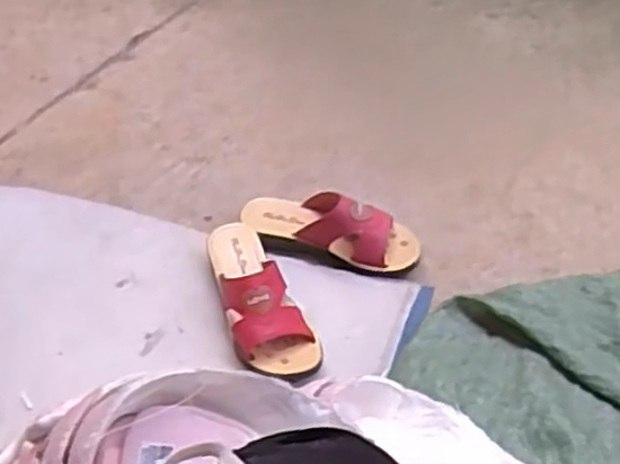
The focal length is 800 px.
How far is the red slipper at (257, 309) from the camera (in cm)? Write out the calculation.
Edges: (214, 229), (297, 378)
Physical size parallel to the image plane: about 19.6 cm
Size in the image = sqrt((297 - 214)^2 + (378 - 229)^2) = 171 px
Distance from the camera = focal length * physical size / size in the image = 800 * 19.6 / 171 = 91.7 cm
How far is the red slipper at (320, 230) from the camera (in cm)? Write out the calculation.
Edges: (249, 200), (420, 259)
Physical size parallel to the image plane: about 22.2 cm
Size in the image = sqrt((420 - 249)^2 + (259 - 200)^2) = 181 px
Distance from the camera = focal length * physical size / size in the image = 800 * 22.2 / 181 = 98.1 cm
